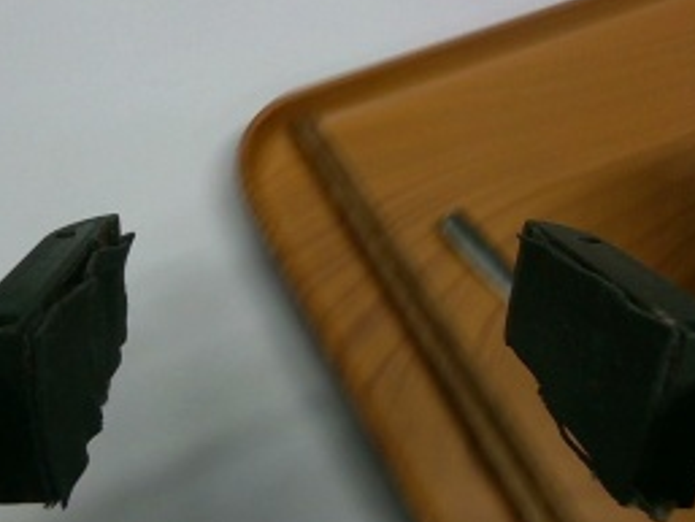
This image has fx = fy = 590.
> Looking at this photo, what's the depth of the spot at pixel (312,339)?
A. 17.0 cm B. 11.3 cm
A.
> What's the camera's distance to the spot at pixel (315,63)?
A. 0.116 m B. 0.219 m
B.
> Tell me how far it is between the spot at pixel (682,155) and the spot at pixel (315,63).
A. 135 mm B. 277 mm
A.
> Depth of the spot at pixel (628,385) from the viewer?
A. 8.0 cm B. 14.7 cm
A.
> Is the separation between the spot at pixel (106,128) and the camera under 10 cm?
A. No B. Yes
A.
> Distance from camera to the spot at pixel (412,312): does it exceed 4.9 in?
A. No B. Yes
B.
